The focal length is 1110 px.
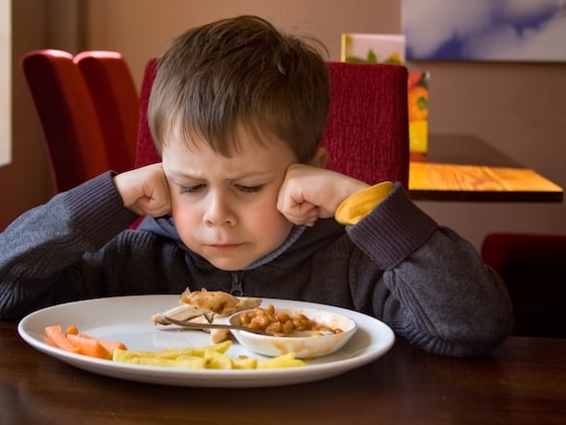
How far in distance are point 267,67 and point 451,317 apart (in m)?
0.40

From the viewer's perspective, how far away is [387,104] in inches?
71.0

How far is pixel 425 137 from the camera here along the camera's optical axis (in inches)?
124

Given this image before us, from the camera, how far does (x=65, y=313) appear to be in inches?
45.2

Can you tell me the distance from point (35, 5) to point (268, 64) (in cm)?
275

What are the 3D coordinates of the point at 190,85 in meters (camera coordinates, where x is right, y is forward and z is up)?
(-0.11, 1.33, 0.15)

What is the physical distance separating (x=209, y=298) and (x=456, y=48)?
3478 mm

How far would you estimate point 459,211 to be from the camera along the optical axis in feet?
15.0

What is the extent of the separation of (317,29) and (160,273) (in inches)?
120

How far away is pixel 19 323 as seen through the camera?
1102mm

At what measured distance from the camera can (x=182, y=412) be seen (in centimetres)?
86

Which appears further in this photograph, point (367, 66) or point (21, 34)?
point (21, 34)

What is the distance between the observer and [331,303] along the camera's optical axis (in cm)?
144

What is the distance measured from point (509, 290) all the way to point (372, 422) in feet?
7.93

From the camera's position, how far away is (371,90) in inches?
70.9

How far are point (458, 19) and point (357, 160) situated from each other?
9.17 ft

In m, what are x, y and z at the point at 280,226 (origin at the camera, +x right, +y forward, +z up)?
(0.00, 1.34, -0.02)

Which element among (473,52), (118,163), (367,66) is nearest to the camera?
(367,66)

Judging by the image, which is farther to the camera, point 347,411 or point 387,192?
point 387,192

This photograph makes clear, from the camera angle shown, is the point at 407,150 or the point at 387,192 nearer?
the point at 387,192

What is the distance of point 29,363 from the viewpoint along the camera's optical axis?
988 mm

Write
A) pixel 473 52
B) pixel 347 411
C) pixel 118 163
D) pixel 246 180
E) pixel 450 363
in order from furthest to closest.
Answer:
pixel 473 52 > pixel 118 163 > pixel 246 180 > pixel 450 363 > pixel 347 411

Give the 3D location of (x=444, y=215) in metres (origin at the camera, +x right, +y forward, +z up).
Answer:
(0.66, 4.56, -0.01)
